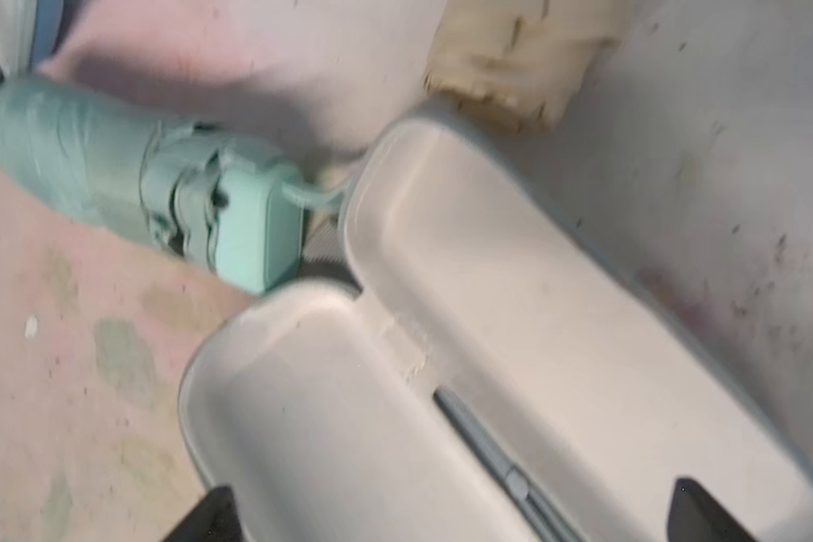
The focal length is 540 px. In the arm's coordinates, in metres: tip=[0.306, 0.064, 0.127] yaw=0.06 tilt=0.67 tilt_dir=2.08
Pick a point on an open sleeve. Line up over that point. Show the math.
Open sleeve: pixel (498, 364)
Going straight down, the gripper lands at: (545, 381)
Error right in the picture ≈ -0.018 m
Error up in the picture ≈ 0.005 m
Picture right, in the arm's axes = (cos(yaw), sin(yaw)) = (cos(0.06), sin(0.06)) = (0.998, 0.060)
Picture up, in the arm's axes = (-sin(yaw), cos(yaw)) = (-0.060, 0.998)
Move = error right × picture right + error up × picture up = -0.018 × (0.998, 0.060) + 0.005 × (-0.060, 0.998) = (-0.018, 0.004) m
Target = tip + move = (0.306, 0.064) + (-0.018, 0.004) = (0.288, 0.068) m
Distance to move = √((-0.018)² + 0.004²) = 0.018 m
Lined up before the move (within 0.02 m)? 0.018 < 0.02, so yes
